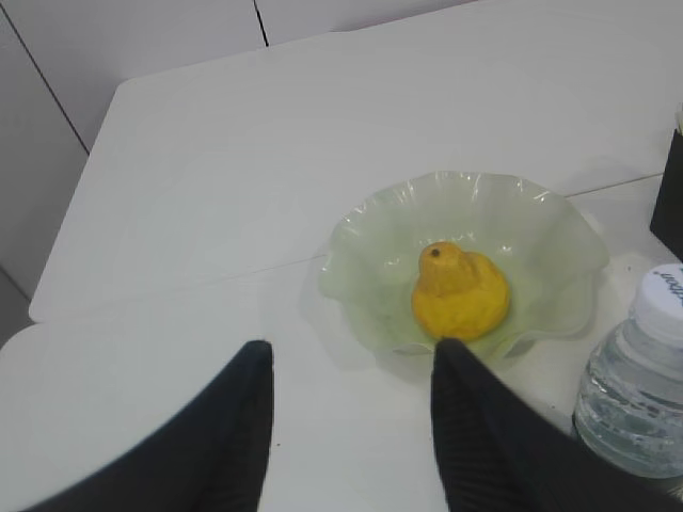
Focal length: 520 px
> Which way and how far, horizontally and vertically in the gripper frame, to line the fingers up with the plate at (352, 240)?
The gripper should go 0.005 meters to the right and 0.097 meters down.
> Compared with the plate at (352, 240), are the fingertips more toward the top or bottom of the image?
The fingertips are closer to the bottom edge than the plate at (352, 240).
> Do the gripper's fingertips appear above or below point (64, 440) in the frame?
The gripper's fingertips appear above point (64, 440) in the frame.
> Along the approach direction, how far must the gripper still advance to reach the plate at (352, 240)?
0.337 meters along the approach axis.
